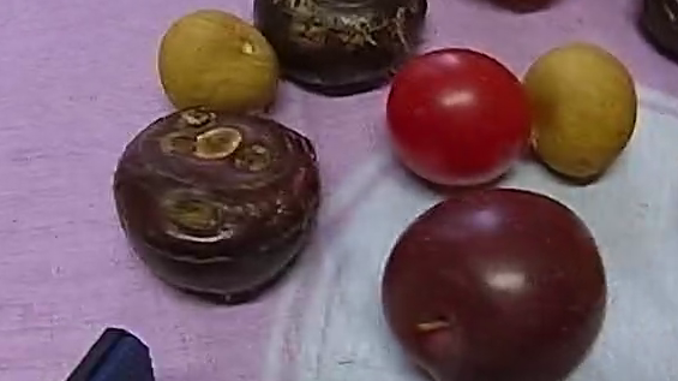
Which vertical edge of the frame is not the closest one to the dark red apple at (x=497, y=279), left or right? left
With x increasing rightward, is the step dx from the dark red apple to the image centre positive? no
